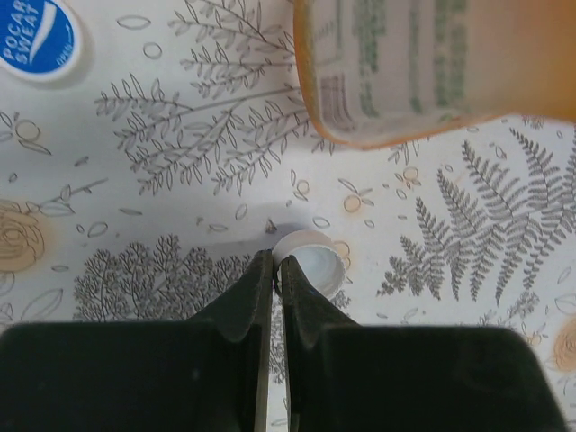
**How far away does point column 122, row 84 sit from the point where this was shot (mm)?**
135 millimetres

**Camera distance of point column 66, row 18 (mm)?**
113 millimetres

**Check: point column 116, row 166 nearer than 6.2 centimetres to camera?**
No

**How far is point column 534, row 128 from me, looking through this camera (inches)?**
7.4 inches

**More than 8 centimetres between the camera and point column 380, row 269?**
Yes

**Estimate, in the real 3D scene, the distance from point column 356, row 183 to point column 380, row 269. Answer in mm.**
48 millimetres

